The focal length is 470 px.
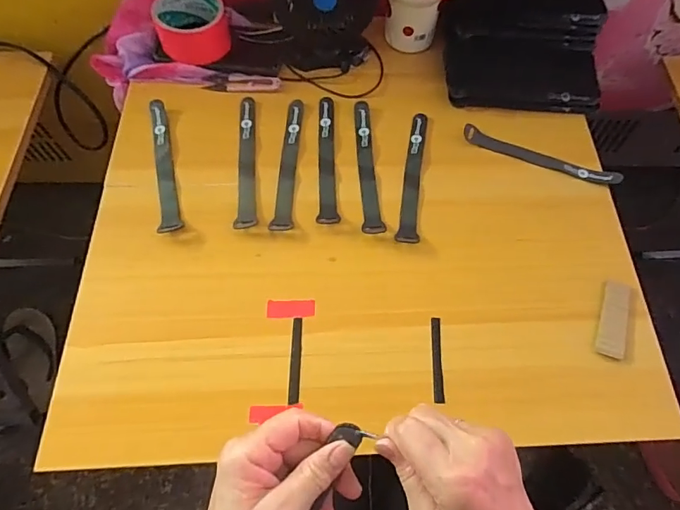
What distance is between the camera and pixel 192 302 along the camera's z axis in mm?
490

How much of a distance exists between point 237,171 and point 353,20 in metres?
0.25

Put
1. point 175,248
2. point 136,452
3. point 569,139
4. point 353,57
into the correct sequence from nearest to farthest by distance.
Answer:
point 136,452, point 175,248, point 569,139, point 353,57

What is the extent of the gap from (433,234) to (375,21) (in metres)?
0.35

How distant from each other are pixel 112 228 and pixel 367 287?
284 millimetres

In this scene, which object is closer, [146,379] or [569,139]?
[146,379]

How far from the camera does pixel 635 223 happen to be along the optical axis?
1.22 meters

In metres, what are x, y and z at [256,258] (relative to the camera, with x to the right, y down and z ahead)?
(-0.089, 0.003, 0.510)

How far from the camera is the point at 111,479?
937mm

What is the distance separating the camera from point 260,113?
601 mm

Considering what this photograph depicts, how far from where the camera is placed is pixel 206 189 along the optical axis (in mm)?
554

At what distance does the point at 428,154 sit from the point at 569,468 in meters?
0.72

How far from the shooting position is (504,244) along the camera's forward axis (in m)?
0.51

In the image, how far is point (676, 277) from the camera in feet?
3.69

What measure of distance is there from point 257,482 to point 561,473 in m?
0.84

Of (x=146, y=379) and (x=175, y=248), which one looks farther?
(x=175, y=248)

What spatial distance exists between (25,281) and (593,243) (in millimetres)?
1177

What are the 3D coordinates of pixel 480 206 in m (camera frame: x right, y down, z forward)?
(0.163, -0.056, 0.528)

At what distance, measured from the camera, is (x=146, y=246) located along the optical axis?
51.3cm

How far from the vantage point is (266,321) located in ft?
1.58

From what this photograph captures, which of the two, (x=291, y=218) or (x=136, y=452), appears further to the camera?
(x=291, y=218)

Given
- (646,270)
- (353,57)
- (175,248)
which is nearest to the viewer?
(175,248)

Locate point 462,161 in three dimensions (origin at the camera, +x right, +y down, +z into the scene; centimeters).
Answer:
(15.0, -11.4, 55.8)
